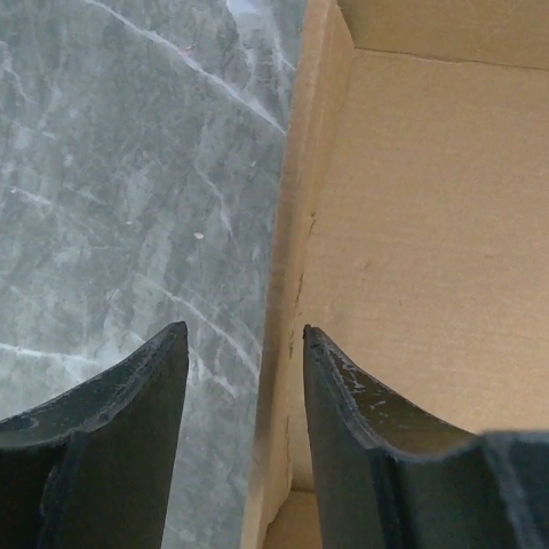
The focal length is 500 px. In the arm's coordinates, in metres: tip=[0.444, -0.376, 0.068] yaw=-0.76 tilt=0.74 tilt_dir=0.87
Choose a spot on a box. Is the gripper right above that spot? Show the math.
Box: pixel (514, 237)
Where the gripper would land: (256, 303)
Gap right in the picture ≈ 0.098 m
Gap up in the picture ≈ 0.028 m
Picture right, in the arm's axes = (cos(yaw), sin(yaw)) = (cos(-0.76), sin(-0.76)) = (0.725, -0.689)
Picture up, in the arm's axes = (-sin(yaw), cos(yaw)) = (0.689, 0.725)
Move = gap right × picture right + gap up × picture up = 0.098 × (0.725, -0.689) + 0.028 × (0.689, 0.725) = (0.090, -0.047) m
New position = tip + move = (0.444, -0.376) + (0.090, -0.047) = (0.534, -0.423) m
Length of the move = √(0.090² + (-0.047)²) = 0.102 m
Lined up (within 0.02 m)? 0.102 ≥ 0.02, so no
